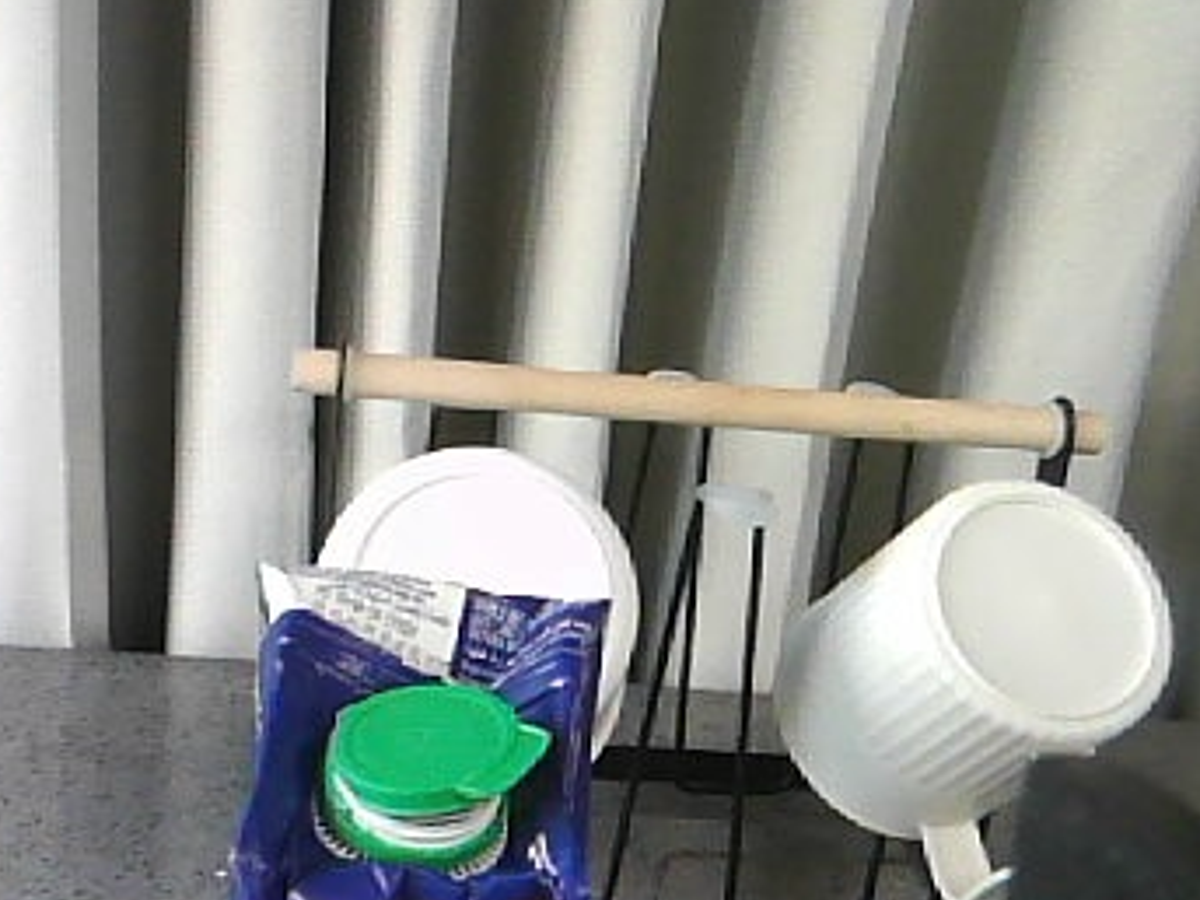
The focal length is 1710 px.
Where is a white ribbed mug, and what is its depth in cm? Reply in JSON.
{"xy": [991, 642], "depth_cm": 45.3}
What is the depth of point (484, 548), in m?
0.453
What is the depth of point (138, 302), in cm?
66.1
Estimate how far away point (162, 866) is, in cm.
55.9
